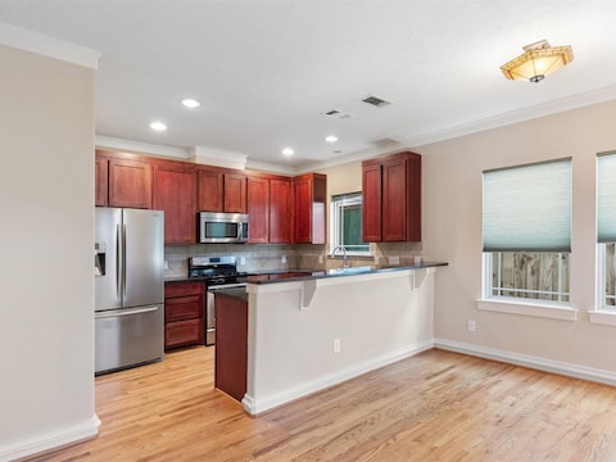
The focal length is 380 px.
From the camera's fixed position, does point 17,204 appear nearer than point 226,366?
Yes

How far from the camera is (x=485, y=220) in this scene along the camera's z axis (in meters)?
4.23

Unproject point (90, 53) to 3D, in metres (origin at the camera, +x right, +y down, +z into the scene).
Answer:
(-1.50, -1.23, 2.71)

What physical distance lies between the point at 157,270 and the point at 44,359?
1937 millimetres

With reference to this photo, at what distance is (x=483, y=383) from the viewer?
11.3 feet

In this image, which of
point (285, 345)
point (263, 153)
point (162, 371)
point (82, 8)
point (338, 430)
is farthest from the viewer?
point (263, 153)

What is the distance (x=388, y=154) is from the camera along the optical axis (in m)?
5.07

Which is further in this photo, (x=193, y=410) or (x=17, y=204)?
(x=193, y=410)

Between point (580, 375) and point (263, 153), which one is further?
point (263, 153)

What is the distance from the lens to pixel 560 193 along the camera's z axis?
3.64m

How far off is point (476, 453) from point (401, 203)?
9.83 feet

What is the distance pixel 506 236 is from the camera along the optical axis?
405 cm

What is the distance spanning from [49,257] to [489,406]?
340 cm

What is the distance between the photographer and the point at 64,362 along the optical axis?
2603 millimetres

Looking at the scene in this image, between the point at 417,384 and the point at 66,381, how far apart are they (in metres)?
2.79

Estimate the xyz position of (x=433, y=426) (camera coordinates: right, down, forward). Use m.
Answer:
(0.90, 1.41, 2.67)

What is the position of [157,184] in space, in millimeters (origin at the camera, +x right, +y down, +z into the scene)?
(-1904, -598, 4925)

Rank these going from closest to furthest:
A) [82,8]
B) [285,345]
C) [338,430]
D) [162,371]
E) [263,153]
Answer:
[82,8] → [338,430] → [285,345] → [162,371] → [263,153]

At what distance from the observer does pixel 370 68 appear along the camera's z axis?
293cm

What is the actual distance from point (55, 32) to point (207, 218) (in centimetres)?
306

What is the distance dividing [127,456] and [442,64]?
3.44 metres

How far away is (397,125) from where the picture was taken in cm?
435

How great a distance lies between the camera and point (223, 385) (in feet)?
11.0
